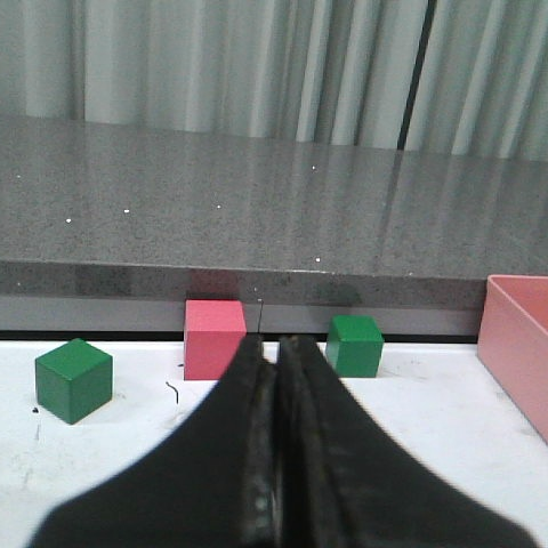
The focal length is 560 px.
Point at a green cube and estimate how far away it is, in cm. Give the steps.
Pixel: (73, 376)
Endpoints: (38, 398), (111, 363)
Size in pixels = √((111 - 38)² + (398 - 363)²) = 81 px
Actual size ≈ 7.1 cm
Distance from the camera = focal length · actual size / size in pixels = 560 · 7.1 / 81 = 49.1 cm
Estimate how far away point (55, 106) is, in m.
1.130
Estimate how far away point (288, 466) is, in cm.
9.7
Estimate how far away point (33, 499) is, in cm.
42.4
